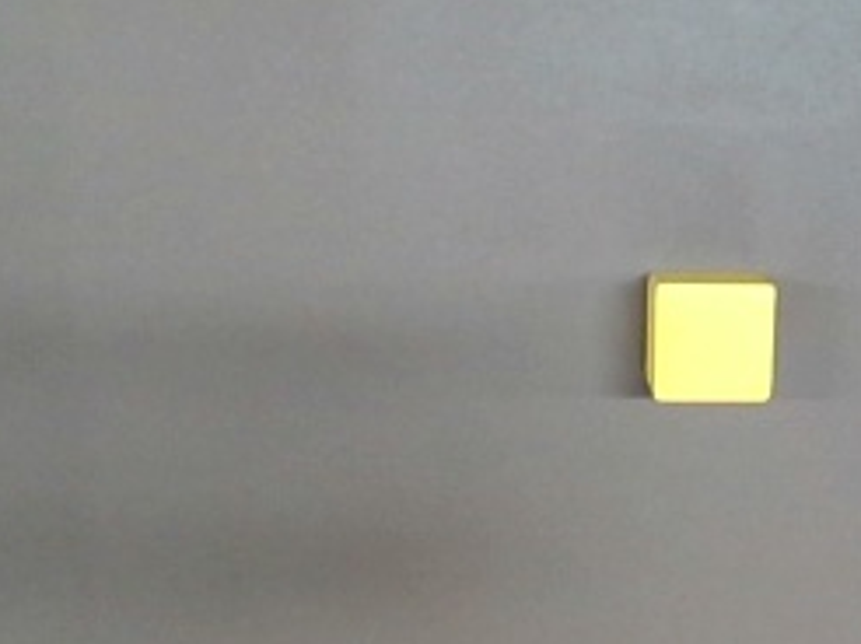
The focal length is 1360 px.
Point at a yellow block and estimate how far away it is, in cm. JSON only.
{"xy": [705, 323], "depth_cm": 55.8}
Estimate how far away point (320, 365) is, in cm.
60.5
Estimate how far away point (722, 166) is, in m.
0.59
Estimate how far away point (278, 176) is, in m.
0.59
